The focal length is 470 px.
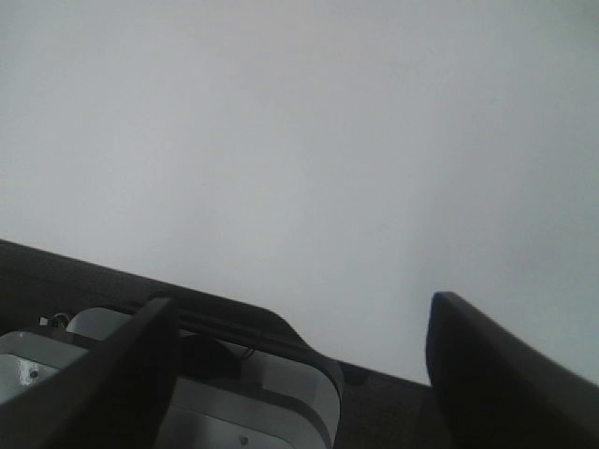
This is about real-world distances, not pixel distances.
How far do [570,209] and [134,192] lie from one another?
0.352 meters

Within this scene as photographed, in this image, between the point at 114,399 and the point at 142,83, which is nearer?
the point at 114,399

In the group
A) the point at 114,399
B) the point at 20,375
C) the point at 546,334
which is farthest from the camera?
the point at 20,375

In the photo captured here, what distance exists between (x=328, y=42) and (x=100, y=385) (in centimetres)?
35.8

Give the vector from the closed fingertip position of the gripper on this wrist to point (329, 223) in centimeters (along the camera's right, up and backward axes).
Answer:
(2.5, 1.9, -26.2)

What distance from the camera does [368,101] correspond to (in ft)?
1.255

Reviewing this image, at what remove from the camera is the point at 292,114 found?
0.391 m

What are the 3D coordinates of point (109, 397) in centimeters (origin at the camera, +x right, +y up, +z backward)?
(-3.2, -3.2, -8.0)

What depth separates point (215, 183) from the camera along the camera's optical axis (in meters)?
0.398

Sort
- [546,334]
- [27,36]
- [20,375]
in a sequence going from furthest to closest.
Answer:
[20,375] > [27,36] > [546,334]

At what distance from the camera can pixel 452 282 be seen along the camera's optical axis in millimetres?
367

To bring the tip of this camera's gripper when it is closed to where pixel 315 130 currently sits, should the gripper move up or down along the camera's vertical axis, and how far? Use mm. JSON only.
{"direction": "up", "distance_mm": 96}

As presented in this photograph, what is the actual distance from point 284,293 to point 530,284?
0.190 m

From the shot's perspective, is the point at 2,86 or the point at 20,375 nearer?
the point at 2,86

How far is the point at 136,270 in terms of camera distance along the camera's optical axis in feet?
1.329

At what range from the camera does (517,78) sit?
0.367 meters

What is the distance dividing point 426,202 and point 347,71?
4.91 inches

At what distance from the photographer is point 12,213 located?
42.4cm

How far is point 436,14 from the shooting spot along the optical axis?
0.378m

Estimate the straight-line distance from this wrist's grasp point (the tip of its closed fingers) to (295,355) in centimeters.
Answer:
68.2

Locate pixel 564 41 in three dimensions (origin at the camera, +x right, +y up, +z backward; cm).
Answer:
(20.4, 12.8, -36.3)

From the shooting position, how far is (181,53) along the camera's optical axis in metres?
0.407

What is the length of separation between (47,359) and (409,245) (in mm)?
482

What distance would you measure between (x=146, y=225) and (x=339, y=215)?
166 mm

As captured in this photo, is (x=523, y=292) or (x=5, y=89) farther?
(x=5, y=89)

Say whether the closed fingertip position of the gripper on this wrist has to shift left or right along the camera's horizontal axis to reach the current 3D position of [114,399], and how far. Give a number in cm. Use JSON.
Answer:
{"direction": "left", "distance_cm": 3.2}

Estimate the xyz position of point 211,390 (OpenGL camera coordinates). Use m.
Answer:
(-0.110, -0.229, -0.593)
